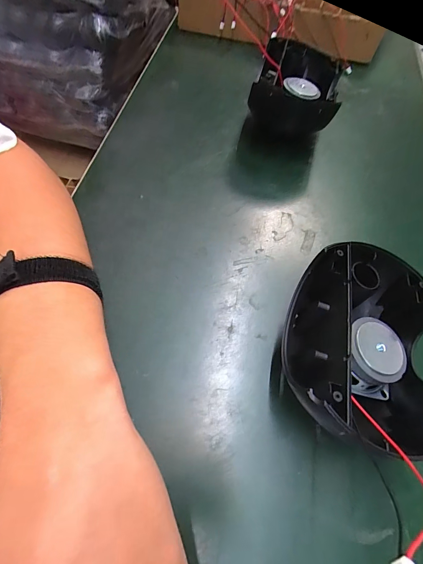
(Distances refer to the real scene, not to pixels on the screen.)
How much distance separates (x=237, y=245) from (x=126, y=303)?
115 mm

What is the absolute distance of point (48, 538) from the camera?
11.8 cm

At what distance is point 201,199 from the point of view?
33.7cm

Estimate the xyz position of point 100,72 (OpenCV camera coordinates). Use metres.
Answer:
(-0.371, -0.699, 1.068)

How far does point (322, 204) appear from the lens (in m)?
0.334

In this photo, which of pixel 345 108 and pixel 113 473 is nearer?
pixel 113 473

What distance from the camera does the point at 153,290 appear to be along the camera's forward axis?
0.928 feet

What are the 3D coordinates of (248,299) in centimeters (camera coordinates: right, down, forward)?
(3.2, 1.5, 27.8)

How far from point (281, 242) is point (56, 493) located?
0.843ft

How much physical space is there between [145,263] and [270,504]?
20.9 cm

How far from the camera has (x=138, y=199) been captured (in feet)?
1.102

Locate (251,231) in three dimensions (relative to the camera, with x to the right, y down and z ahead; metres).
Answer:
(0.039, -0.050, 0.313)

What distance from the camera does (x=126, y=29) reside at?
3.401 feet

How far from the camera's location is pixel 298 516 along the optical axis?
8.12 inches

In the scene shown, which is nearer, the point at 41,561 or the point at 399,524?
the point at 41,561

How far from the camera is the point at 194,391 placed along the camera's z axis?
9.38 inches

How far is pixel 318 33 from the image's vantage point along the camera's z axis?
0.473m

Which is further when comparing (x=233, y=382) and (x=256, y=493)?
(x=233, y=382)

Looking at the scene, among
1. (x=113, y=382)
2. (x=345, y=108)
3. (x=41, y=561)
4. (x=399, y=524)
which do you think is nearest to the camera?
(x=41, y=561)

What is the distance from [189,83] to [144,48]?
70.7cm

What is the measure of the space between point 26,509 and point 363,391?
19.7 centimetres

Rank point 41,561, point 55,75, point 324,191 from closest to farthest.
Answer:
point 41,561
point 324,191
point 55,75

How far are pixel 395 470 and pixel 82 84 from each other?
136.1 centimetres
